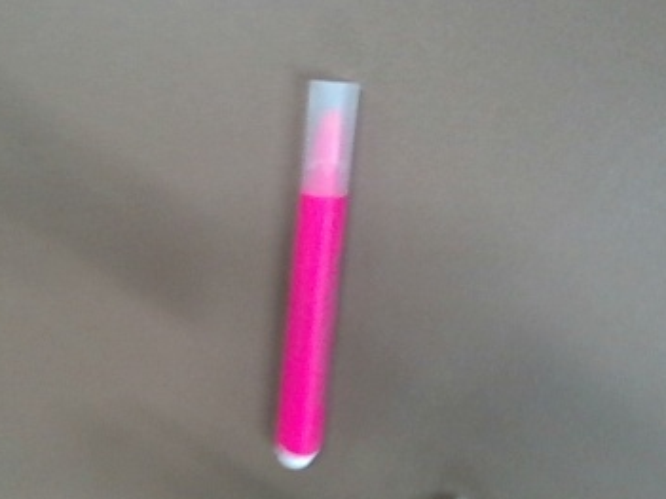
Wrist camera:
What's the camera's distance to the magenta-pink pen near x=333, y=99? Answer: 23 centimetres.
